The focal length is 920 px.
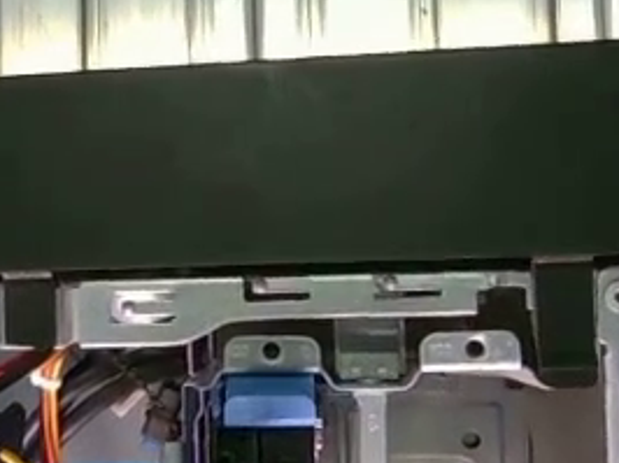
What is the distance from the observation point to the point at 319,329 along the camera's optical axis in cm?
17.2

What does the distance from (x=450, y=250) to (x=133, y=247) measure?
2.10 inches

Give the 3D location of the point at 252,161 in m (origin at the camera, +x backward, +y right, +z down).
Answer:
(-0.160, -0.010, -0.012)

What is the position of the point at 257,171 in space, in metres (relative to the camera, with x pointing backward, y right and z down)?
(-0.160, -0.009, -0.010)

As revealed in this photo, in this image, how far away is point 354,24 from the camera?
1.121ft

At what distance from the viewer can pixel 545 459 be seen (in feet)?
0.958

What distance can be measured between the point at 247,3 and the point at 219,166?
0.642 feet

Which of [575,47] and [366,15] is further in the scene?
[366,15]

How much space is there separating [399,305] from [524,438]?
0.179 m

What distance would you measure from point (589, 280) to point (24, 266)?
0.316 ft

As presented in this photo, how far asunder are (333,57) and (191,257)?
0.042m

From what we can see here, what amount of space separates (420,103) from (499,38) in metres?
0.193

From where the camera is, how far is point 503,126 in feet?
0.527

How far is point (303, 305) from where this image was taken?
162mm

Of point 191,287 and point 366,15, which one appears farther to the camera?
point 366,15

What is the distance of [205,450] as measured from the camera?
0.582ft

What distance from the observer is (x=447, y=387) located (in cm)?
32.4

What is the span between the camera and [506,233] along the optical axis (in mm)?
159

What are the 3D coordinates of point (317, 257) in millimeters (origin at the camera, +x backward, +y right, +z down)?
(-159, 1, 4)

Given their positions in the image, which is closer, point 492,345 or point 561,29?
point 492,345

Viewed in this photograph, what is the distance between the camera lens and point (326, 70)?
0.161m
